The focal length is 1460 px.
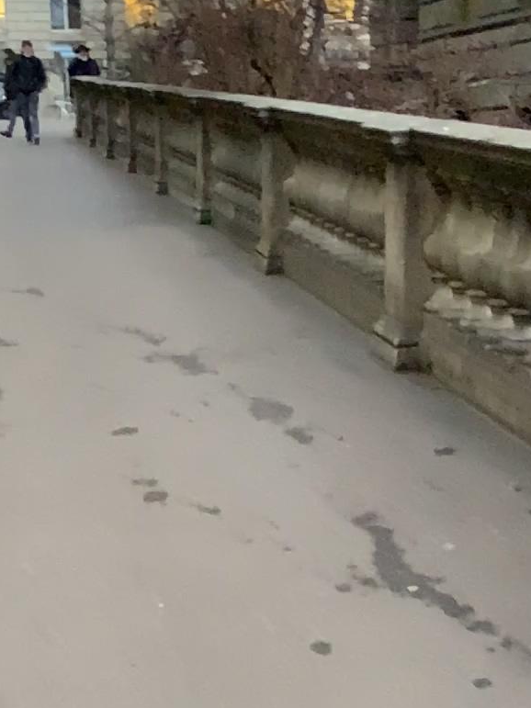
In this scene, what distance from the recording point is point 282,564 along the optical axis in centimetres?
411

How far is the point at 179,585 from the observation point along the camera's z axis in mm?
3974

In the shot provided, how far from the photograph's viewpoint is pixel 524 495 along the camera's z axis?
4674mm

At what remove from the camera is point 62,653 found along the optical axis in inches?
140
